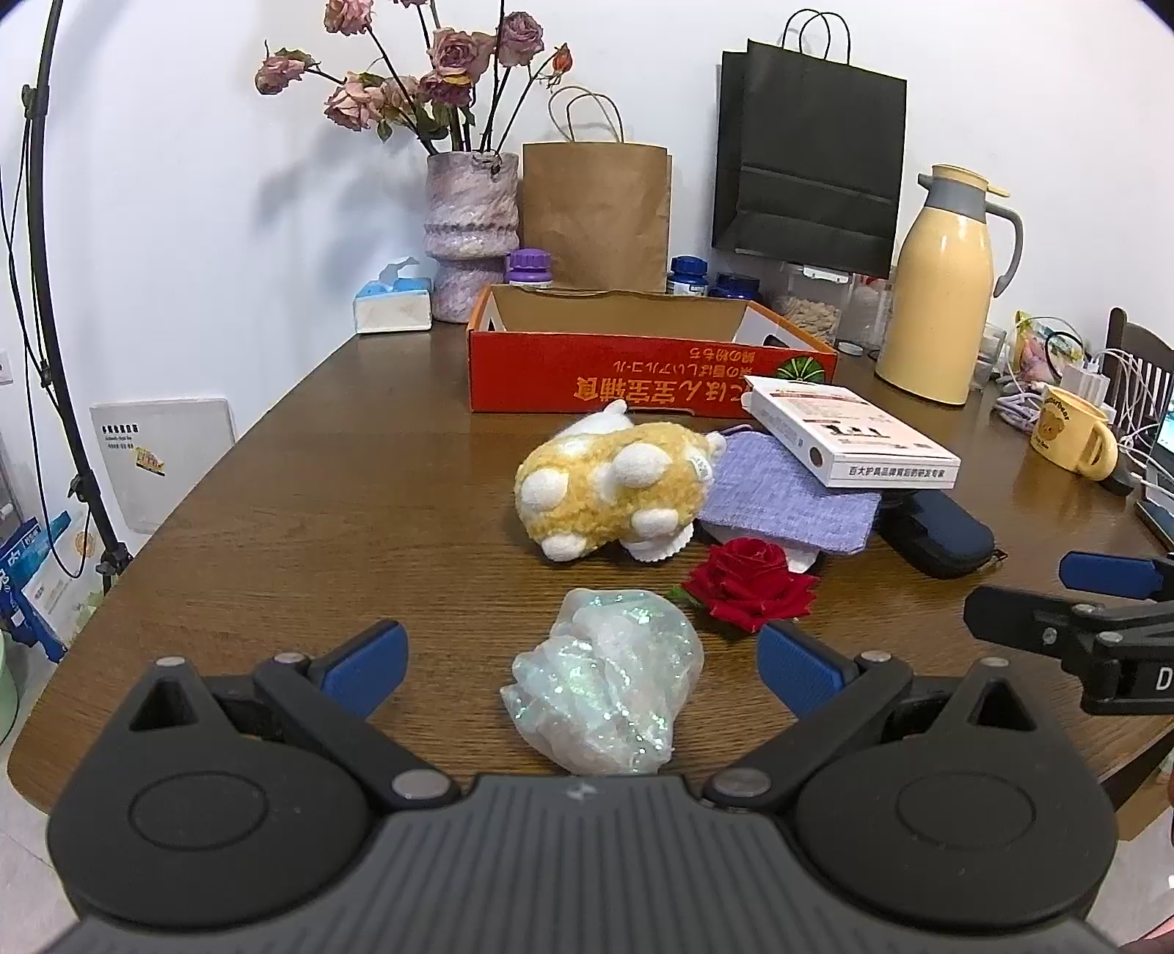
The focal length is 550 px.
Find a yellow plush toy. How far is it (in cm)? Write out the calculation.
Pixel: (609, 478)
Endpoints: (525, 459), (694, 517)
Size in pixels = sqrt((694 - 525)**2 + (517 - 459)**2) = 179 px
Actual size ~ 8.5 cm
Depth = focal length * actual size / size in pixels = 550 * 8.5 / 179 = 26.1 cm
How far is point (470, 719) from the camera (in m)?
0.20
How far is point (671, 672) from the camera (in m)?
0.17
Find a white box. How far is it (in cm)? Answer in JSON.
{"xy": [850, 442], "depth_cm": 27.8}
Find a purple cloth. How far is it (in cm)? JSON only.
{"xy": [764, 492], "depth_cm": 29.3}
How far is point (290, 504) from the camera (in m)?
0.31
